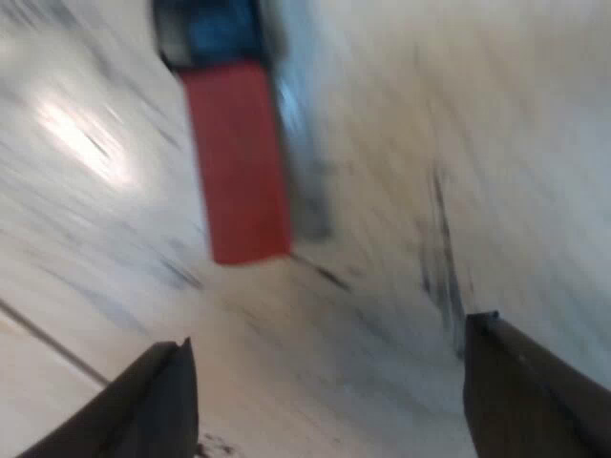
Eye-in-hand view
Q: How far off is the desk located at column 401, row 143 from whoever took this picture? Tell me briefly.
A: I'd say 0.170 m.
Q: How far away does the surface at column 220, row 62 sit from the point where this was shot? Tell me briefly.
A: Maybe 0.138 m.
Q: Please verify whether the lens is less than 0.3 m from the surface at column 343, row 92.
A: yes
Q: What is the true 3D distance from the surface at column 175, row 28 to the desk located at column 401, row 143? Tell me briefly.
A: ~0.070 m
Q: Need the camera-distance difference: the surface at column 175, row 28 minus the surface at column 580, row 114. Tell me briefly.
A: Around -0.032 m, I think.
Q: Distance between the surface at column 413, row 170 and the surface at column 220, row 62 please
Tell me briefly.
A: Roughly 0.065 m in a straight line.
